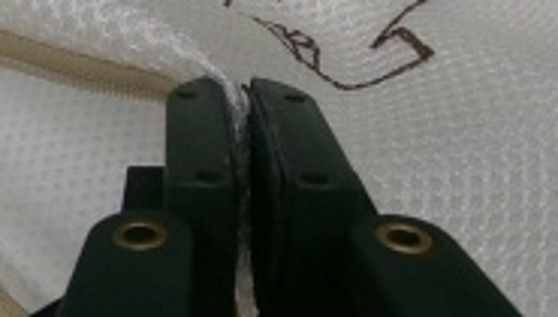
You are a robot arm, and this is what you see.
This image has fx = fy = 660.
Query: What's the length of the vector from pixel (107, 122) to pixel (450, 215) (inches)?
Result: About 3.3 inches.
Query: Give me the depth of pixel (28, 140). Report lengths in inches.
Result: Looks like 6.4 inches.
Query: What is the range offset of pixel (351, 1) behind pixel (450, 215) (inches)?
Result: About 1.8 inches.
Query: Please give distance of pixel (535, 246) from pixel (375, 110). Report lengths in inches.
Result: That's roughly 2.0 inches.
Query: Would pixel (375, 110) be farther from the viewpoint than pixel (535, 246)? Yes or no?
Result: yes
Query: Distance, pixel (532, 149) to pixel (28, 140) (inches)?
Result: 4.9 inches
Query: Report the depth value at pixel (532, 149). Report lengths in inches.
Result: Pixel (532, 149) sits about 6.6 inches away.
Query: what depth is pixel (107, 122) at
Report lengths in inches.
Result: About 6.2 inches from the camera.
